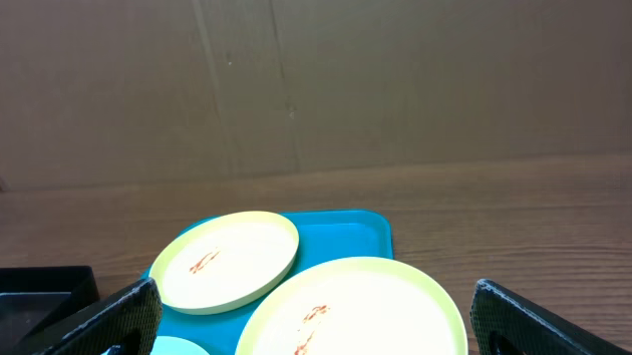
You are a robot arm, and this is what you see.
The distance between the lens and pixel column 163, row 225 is 54.8 centimetres.
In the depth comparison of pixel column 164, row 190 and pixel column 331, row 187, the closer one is pixel column 331, row 187.
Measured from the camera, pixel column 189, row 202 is 61.6 centimetres away.
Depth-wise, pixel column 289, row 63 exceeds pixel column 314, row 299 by 25.6 centimetres.
